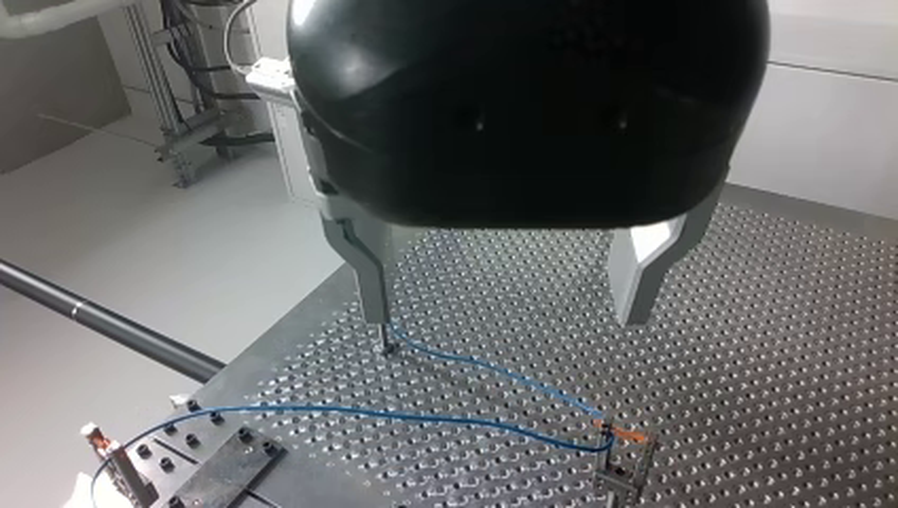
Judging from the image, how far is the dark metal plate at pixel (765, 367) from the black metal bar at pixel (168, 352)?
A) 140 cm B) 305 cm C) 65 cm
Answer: C
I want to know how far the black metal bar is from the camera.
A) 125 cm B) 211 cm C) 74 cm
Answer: C
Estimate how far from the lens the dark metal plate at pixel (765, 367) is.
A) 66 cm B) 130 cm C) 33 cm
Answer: A
